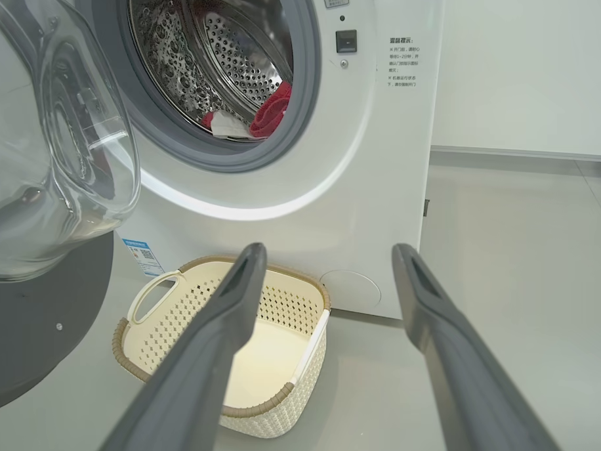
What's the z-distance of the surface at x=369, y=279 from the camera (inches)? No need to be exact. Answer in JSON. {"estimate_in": 19}
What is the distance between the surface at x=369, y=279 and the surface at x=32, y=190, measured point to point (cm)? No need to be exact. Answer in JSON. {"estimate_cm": 40}
